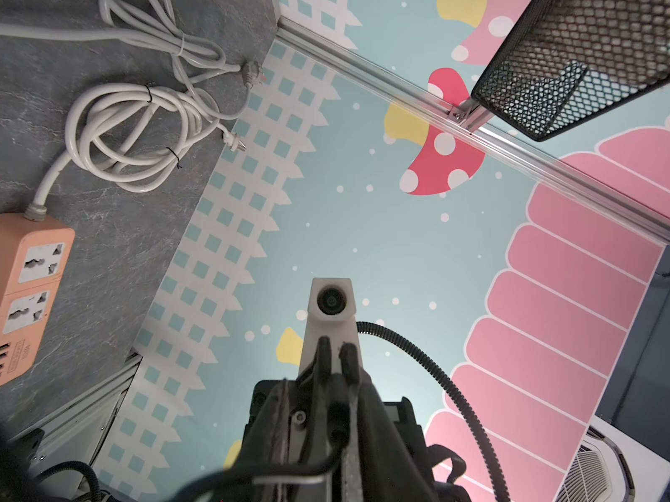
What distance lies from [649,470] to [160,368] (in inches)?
81.91

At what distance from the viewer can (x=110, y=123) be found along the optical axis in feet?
0.854

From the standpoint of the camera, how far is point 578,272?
2.087 ft

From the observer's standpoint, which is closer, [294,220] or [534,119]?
[534,119]

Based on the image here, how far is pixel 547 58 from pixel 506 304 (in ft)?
1.705

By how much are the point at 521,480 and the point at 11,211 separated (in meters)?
0.923

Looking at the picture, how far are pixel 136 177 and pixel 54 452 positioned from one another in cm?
46.0

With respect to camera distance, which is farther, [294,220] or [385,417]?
[294,220]

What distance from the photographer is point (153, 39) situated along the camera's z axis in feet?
0.834

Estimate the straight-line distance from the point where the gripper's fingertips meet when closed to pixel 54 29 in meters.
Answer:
0.291

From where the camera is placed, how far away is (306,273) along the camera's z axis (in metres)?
0.609

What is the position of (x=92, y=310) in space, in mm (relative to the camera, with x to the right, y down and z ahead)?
(-342, 79, 378)

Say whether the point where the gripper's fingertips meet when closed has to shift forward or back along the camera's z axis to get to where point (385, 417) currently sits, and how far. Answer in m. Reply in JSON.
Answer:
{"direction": "back", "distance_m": 0.018}

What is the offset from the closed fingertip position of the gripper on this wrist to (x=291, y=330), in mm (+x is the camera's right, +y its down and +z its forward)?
(-90, 112, 511)

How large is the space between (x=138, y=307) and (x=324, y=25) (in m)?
0.619

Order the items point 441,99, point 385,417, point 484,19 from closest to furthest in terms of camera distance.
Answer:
point 385,417 < point 484,19 < point 441,99

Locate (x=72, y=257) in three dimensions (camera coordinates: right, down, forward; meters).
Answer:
(-0.304, 0.008, 0.308)

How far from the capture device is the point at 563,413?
0.633 metres

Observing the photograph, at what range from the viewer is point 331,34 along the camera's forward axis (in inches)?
22.14

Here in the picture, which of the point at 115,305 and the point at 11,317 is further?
the point at 115,305

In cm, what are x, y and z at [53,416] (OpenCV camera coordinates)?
(-42.0, 23.0, 40.0)

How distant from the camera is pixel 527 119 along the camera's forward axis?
0.907 feet

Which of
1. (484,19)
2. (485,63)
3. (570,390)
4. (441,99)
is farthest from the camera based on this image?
(570,390)

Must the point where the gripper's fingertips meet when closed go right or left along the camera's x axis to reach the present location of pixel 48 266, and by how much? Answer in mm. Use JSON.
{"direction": "left", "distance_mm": 264}

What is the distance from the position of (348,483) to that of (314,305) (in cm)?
8.7

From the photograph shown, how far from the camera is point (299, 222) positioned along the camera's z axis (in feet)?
1.996

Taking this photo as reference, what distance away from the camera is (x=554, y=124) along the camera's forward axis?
0.857ft
